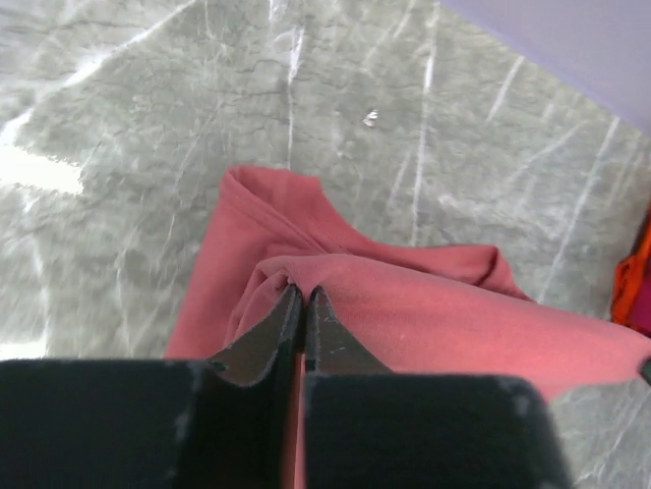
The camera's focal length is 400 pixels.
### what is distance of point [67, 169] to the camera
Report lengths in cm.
18.7 centimetres.

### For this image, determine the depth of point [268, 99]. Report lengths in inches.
8.9 inches.

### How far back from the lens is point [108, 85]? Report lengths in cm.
19.0 centimetres.

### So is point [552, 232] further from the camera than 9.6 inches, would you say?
Yes.

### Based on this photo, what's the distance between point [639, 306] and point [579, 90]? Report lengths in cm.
23.1 centimetres.

